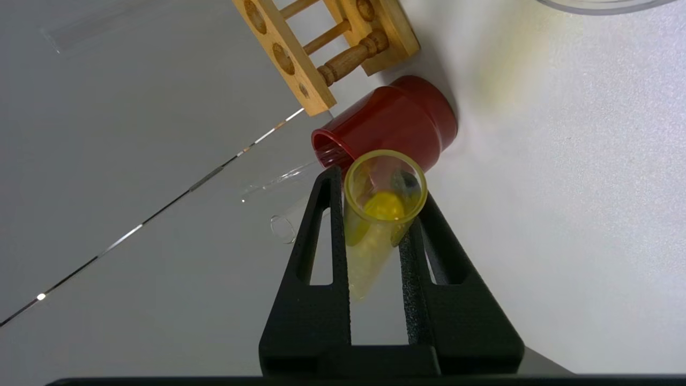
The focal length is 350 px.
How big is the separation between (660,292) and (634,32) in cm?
17.2

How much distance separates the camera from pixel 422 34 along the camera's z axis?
23.7 centimetres

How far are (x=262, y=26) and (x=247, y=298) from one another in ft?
1.10

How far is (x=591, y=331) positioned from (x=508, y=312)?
0.12 meters

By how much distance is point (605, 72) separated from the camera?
0.526 ft

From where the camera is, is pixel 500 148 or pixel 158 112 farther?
pixel 158 112

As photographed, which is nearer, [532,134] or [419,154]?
[532,134]

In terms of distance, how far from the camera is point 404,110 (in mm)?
248

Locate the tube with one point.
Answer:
(385,209)

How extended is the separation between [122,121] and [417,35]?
316 millimetres

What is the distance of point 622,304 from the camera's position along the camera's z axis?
0.827 feet

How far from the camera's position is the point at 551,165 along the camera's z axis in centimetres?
22.2

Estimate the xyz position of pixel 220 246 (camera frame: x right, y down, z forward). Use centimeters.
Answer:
(-14.5, 6.8, 42.1)

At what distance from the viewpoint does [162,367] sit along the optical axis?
0.41 meters

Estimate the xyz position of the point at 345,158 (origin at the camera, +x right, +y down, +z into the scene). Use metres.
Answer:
(0.005, -0.026, 0.290)

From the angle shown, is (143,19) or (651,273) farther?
(143,19)

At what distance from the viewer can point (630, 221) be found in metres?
0.20

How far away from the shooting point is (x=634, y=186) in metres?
0.19
